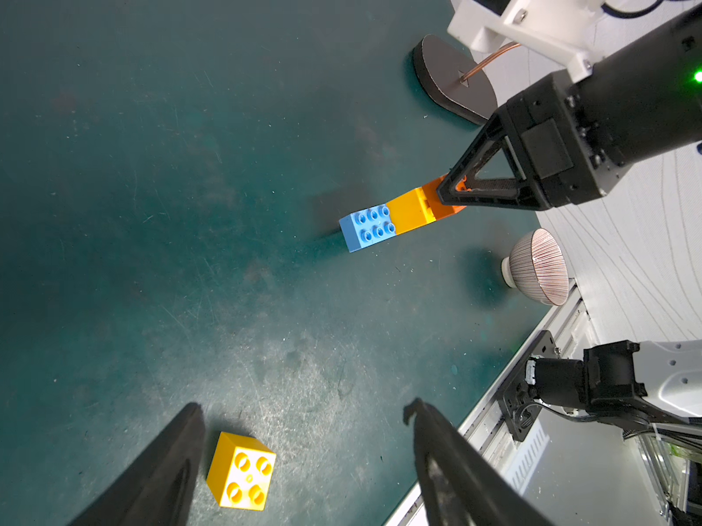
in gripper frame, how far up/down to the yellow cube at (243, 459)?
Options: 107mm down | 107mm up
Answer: 107mm down
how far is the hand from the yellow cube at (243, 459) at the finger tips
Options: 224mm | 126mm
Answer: 126mm
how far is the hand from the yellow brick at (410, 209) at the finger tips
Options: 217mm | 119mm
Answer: 217mm
